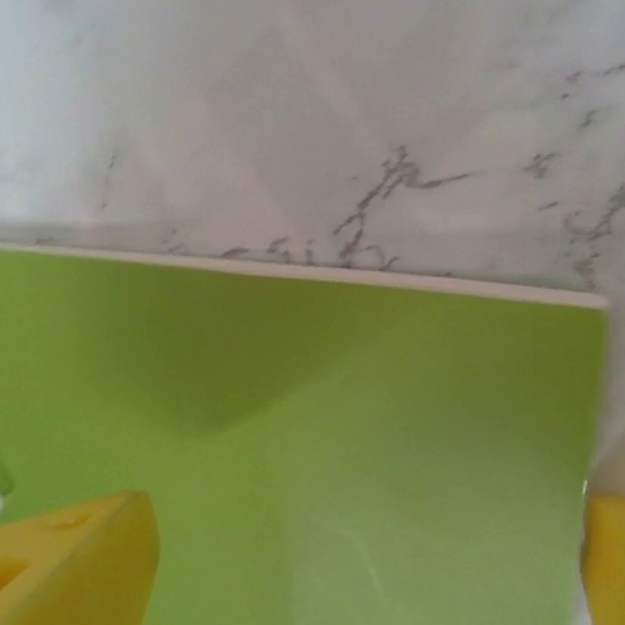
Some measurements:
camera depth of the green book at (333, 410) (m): 0.099
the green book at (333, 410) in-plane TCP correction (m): 0.006 to the left / 0.012 up
